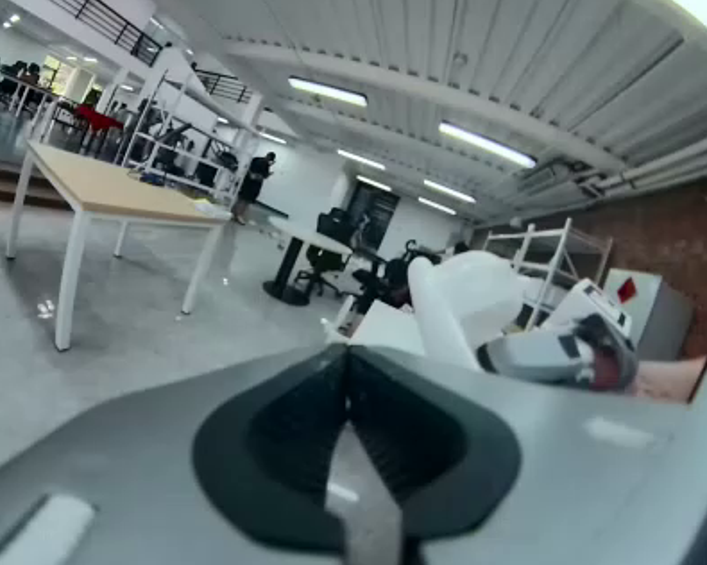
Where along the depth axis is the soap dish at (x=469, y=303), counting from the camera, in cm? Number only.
18
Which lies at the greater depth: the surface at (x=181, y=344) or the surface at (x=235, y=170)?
surface at (x=235, y=170)
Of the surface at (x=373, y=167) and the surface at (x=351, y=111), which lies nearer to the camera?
surface at (x=351, y=111)
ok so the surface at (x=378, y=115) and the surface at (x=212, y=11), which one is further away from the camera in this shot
surface at (x=378, y=115)
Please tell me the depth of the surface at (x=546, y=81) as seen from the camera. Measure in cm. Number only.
160
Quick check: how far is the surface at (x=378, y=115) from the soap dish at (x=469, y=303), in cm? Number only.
451
